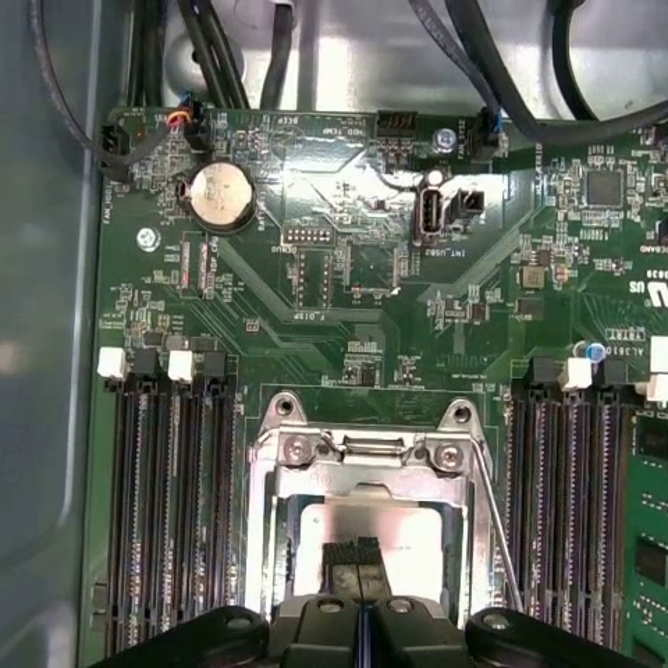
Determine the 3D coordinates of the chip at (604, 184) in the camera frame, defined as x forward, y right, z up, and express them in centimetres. (17.6, 9.1, 5.0)
